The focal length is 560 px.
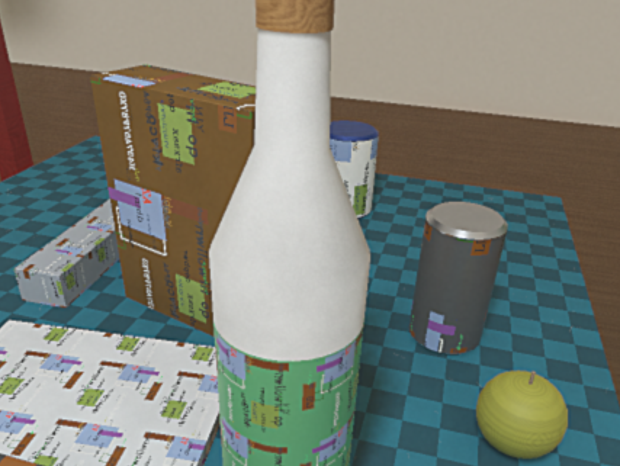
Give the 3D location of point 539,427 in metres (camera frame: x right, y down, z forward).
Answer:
(0.151, 0.128, 0.361)

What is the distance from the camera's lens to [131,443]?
0.374 meters

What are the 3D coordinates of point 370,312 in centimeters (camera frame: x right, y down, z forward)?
(6.0, 7.8, 54.6)

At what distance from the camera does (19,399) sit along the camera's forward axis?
407mm

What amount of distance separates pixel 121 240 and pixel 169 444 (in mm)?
216

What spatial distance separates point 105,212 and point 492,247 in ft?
1.390

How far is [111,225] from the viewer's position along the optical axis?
611 mm

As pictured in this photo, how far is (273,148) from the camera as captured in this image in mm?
231

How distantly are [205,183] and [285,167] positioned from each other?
215mm

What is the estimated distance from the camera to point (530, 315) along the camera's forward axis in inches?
21.67

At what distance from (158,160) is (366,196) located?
0.329 meters

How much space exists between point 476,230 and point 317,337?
23.5cm

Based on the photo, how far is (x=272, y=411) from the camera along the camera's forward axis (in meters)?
0.266

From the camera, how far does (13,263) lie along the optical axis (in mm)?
605

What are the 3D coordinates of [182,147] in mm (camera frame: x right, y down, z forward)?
(-96, -64, 433)

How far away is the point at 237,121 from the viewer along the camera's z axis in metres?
0.395

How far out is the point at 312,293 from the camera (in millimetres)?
236
